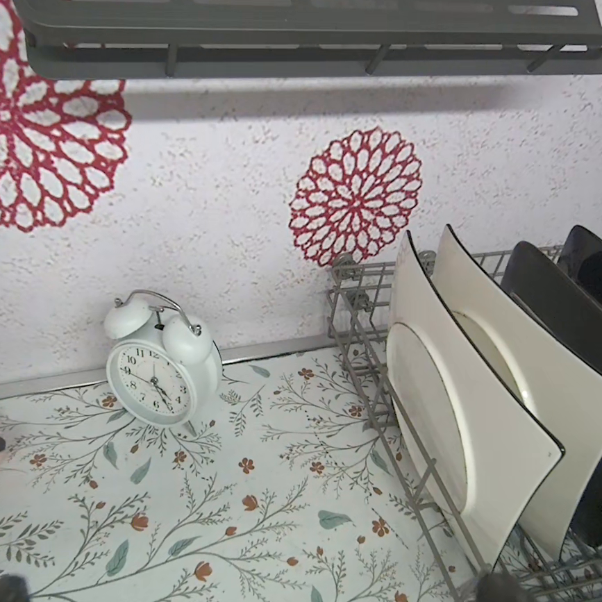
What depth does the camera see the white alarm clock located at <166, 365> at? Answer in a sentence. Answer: Seen from the camera, the white alarm clock located at <166, 365> lies at a depth of 46.2 cm.
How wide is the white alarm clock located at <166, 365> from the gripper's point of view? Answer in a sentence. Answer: The white alarm clock located at <166, 365> has a width of 12.2 cm.
